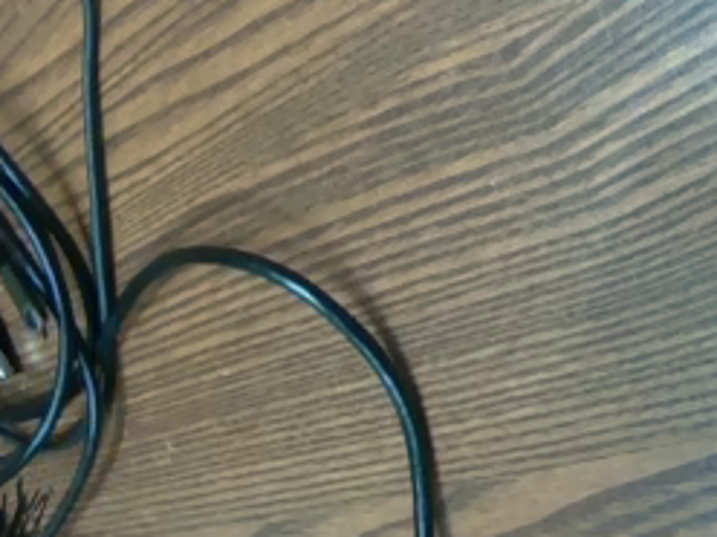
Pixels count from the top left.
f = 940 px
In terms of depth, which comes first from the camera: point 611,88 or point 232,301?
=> Point 611,88 is the nearer one.
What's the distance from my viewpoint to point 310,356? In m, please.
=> Maybe 0.255 m.
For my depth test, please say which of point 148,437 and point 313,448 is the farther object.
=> Point 148,437 is farther.
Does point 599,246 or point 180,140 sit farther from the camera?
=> point 180,140
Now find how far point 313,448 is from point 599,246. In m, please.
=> I get 0.108 m.
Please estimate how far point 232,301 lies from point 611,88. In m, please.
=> They're about 0.129 m apart.
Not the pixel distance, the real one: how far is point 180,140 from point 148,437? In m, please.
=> I get 0.103 m.
